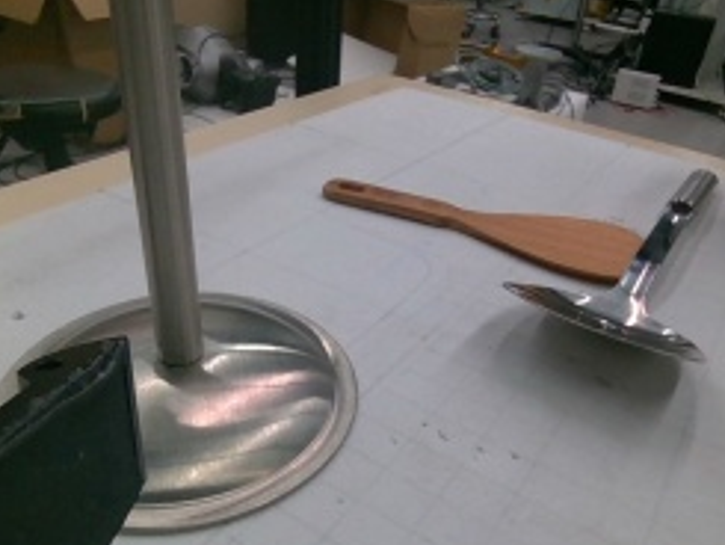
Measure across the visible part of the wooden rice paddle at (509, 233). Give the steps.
True span ≈ 20.4 cm
Opposite edges: (328, 197), (632, 258)
Apparent span = √((632 − 328)² + (258 − 197)²) = 310 px
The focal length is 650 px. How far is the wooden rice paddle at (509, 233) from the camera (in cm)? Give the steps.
Depth = focal length × true span / apparent span = 650 × 20.4 / 310 = 42.8 cm
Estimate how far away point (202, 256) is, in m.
0.37
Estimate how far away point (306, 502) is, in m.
0.23
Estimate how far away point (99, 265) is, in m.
0.35
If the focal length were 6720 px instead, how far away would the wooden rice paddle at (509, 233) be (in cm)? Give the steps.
Depth = focal length × true span / apparent span = 6720 × 20.4 / 310 = 442.2 cm
